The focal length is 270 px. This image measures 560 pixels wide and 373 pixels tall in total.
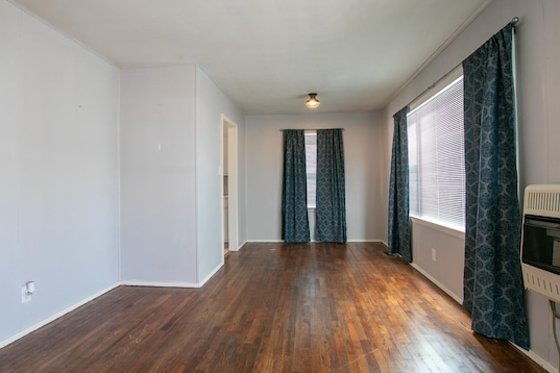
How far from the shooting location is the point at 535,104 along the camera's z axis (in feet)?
5.25

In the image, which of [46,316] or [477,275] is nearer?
[477,275]

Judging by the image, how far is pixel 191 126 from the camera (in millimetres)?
3084

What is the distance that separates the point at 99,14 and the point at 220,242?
9.36ft

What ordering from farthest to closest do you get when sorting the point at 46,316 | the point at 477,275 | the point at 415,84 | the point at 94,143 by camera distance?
the point at 415,84 > the point at 94,143 > the point at 46,316 > the point at 477,275

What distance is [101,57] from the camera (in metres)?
2.88

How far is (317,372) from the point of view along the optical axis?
5.46ft

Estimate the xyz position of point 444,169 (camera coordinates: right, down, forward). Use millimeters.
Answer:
(1807, -195, 2865)

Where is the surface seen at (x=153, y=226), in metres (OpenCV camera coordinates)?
(-1.46, 0.46, 3.15)

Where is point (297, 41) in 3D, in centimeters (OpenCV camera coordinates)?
(17, -140, 250)

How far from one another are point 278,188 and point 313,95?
6.62ft

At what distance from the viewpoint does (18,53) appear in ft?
6.81

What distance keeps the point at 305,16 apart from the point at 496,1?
1.40 metres

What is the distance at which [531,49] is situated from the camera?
1.61m

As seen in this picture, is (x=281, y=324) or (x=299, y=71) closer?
(x=281, y=324)

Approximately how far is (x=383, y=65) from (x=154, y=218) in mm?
3223

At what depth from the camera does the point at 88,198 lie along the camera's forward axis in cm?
277

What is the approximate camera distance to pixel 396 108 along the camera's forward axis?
415 centimetres

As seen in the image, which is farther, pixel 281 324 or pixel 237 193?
pixel 237 193

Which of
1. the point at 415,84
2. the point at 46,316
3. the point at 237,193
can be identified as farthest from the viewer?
the point at 237,193

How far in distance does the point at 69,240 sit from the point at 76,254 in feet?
0.57

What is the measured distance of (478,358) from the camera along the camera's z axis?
5.69 ft

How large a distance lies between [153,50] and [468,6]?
2851 millimetres
